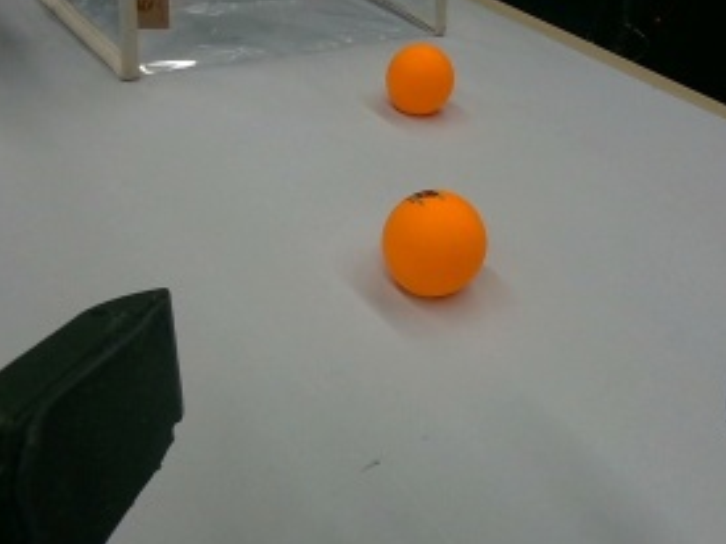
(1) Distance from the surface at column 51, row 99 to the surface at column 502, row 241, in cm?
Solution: Around 24.1 centimetres, point to point.
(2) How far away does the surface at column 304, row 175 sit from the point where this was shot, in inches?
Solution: I'd estimate 11.0 inches.
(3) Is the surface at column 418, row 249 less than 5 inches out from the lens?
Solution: Nope
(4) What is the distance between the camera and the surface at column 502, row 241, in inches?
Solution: Estimated at 10.1 inches.
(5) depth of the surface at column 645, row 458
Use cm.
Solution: 17.7 centimetres.
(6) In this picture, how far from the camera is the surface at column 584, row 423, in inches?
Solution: Roughly 7.3 inches.
